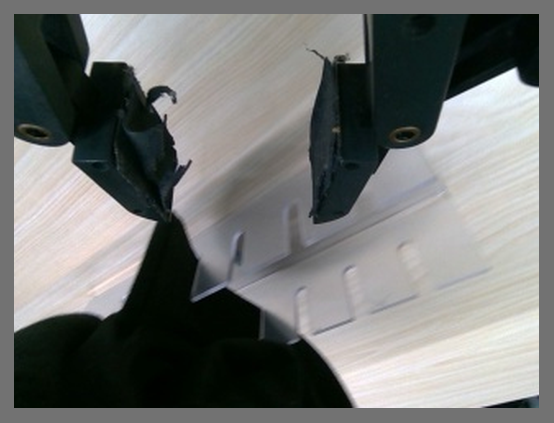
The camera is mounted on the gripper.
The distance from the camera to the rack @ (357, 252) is 24 centimeters.
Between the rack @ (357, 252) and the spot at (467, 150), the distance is 9 centimeters.
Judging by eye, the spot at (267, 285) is 28 centimeters from the camera.
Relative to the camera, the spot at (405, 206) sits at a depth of 24 centimeters.
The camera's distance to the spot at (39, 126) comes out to 7 centimeters.
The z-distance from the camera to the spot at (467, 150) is 21 centimeters.
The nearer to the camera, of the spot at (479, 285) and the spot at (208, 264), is the spot at (208, 264).
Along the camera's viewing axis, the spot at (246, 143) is 22 centimeters out.
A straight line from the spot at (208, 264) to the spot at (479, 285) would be 21 centimeters long.
